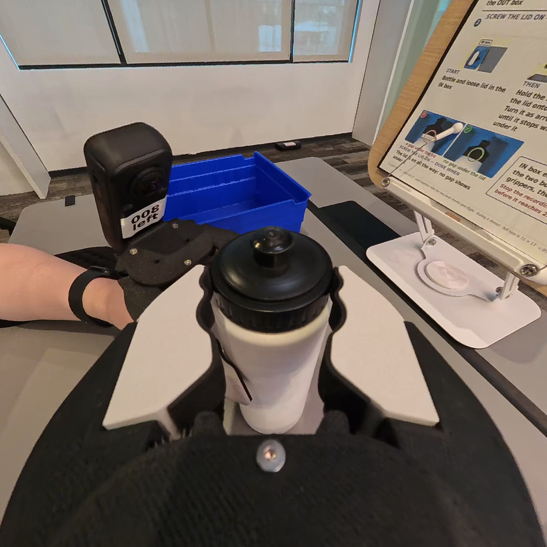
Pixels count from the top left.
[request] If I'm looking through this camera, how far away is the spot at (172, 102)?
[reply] 2.36 metres
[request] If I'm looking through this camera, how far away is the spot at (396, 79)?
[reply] 2.89 metres
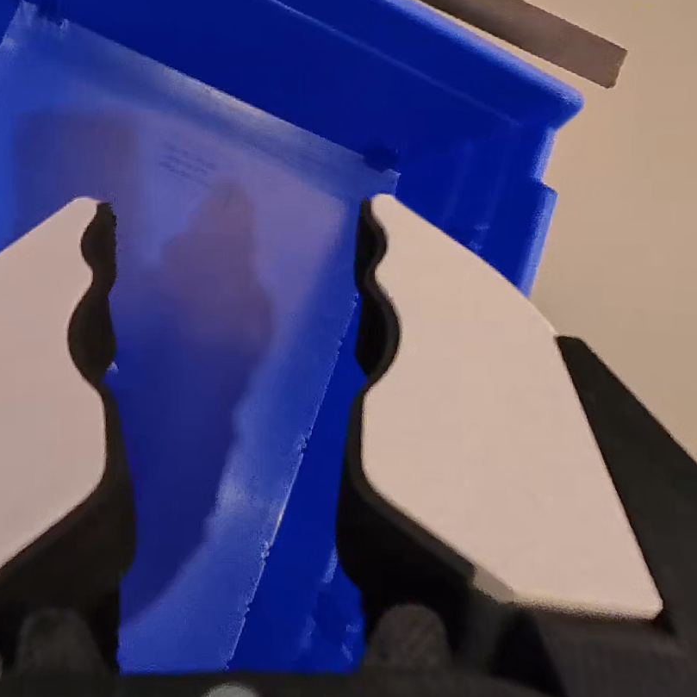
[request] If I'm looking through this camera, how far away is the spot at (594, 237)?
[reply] 0.36 metres
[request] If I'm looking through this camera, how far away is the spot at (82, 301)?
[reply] 0.10 metres
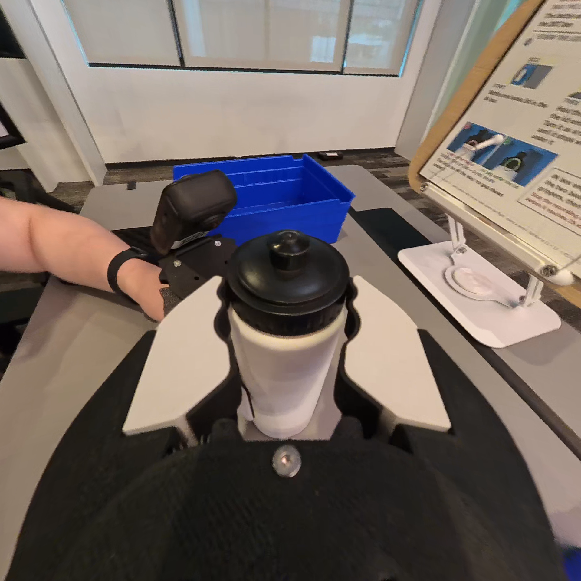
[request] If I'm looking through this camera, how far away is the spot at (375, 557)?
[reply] 0.04 metres
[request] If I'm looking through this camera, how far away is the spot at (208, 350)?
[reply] 0.08 metres
